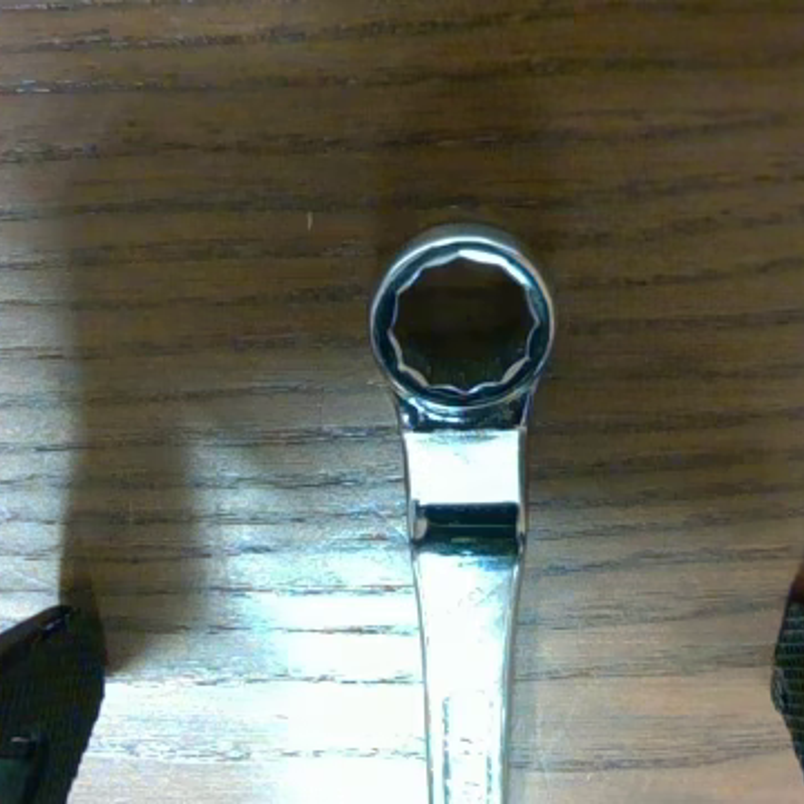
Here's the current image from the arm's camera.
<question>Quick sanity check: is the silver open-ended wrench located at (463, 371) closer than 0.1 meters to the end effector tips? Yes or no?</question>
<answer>yes</answer>
